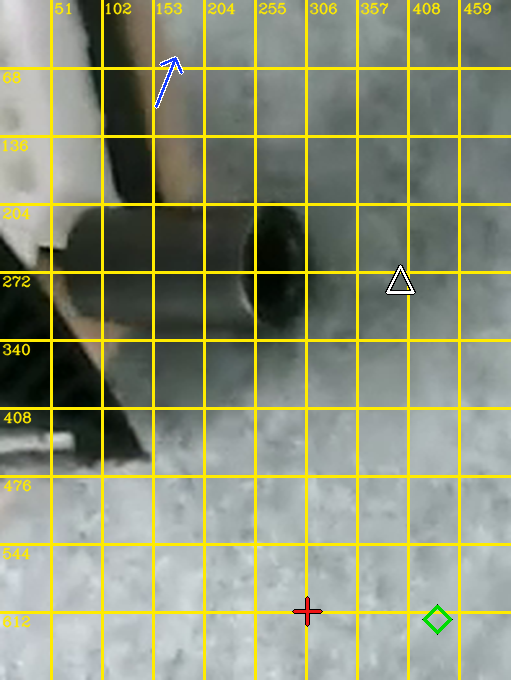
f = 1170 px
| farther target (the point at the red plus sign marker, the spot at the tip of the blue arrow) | spot at the tip of the blue arrow |
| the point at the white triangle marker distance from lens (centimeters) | 16.9 |
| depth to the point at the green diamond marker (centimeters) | 15.2 |
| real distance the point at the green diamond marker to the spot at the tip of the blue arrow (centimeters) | 10.3 |
